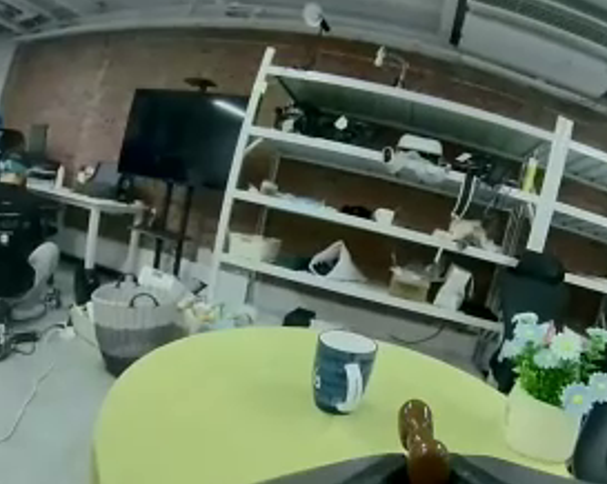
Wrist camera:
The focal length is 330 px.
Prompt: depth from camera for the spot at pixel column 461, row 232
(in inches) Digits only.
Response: 83.3

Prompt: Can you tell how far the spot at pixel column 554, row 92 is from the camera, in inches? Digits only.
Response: 95.4

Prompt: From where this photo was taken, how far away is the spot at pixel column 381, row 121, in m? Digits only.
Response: 2.867

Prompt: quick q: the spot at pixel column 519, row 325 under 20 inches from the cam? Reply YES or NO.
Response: YES

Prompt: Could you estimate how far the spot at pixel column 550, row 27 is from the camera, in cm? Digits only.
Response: 184.0

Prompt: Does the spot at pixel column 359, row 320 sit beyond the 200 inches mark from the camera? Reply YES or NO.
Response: NO

